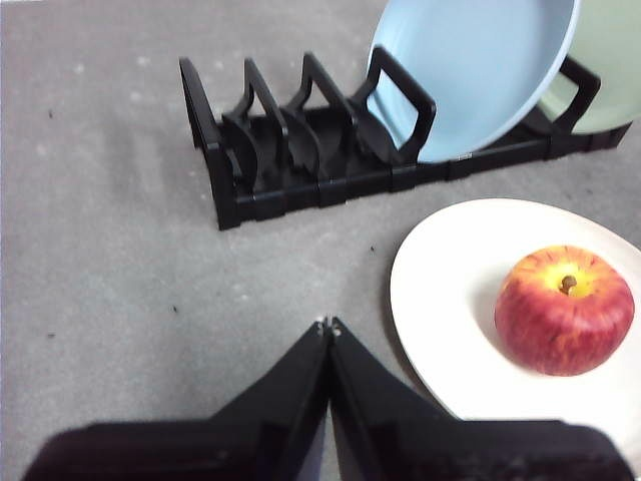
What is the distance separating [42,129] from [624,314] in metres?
0.46

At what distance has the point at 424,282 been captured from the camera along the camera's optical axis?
309 millimetres

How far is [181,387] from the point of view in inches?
10.31

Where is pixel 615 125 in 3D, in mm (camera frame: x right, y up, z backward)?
(265, 107, -421)

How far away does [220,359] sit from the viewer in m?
0.28

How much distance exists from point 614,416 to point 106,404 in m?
0.29

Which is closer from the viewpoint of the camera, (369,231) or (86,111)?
(369,231)

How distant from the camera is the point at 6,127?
0.40 meters

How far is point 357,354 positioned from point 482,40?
351mm

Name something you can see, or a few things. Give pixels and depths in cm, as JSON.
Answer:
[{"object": "cream plate", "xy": [470, 302], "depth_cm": 30.8}, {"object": "apple", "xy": [564, 312], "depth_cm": 24.2}, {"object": "rack", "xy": [331, 150], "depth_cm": 39.0}]

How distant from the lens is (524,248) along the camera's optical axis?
34.2 centimetres

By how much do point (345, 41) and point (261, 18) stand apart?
0.385ft

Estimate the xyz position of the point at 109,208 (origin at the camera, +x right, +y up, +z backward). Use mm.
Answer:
(-167, 25, -349)

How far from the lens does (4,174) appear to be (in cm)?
36.4

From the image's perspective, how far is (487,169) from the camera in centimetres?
41.6

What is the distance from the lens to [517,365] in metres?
0.28

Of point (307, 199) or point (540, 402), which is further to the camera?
point (307, 199)

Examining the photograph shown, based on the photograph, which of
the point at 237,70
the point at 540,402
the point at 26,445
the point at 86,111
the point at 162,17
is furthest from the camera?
the point at 162,17
